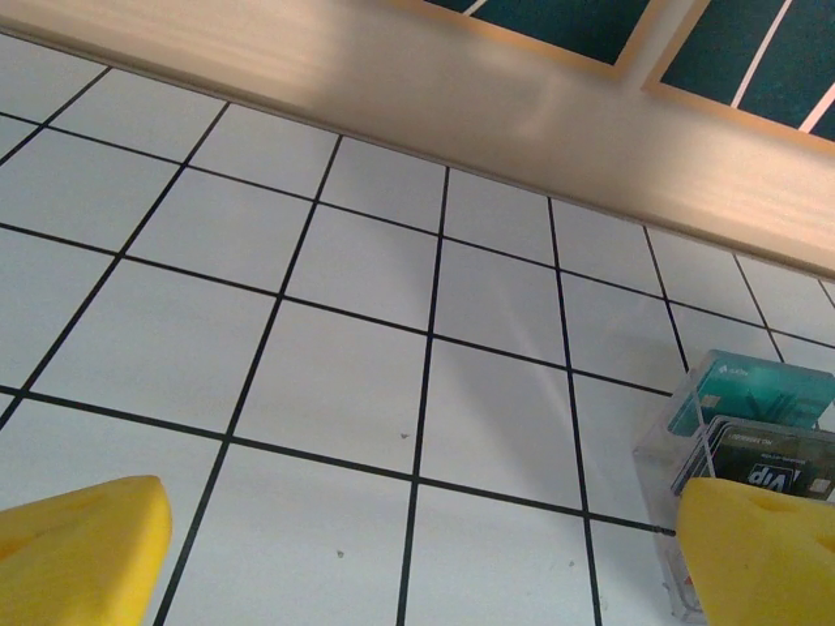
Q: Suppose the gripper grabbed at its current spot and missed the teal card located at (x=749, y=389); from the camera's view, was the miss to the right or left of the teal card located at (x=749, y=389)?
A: left
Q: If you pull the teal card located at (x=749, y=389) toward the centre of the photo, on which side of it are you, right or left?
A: left
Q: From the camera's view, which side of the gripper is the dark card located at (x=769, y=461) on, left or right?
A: right
